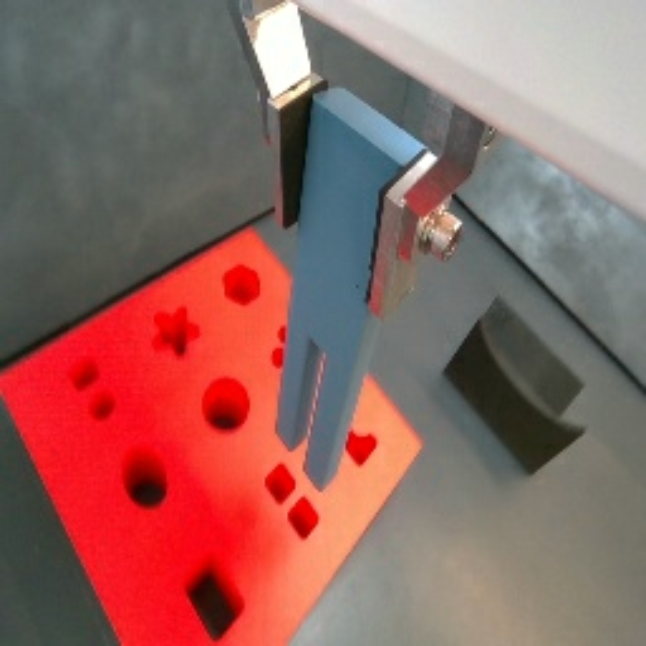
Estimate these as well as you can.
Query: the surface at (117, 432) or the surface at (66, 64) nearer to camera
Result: the surface at (117, 432)
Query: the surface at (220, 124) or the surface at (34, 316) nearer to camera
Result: the surface at (34, 316)
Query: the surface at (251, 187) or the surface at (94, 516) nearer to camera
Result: the surface at (94, 516)
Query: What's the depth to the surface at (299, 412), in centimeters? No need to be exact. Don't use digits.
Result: twenty-one centimetres
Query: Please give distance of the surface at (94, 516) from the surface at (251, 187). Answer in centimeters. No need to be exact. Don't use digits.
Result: thirty-two centimetres
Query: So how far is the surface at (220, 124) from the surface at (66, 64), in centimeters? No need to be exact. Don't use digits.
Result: fifteen centimetres
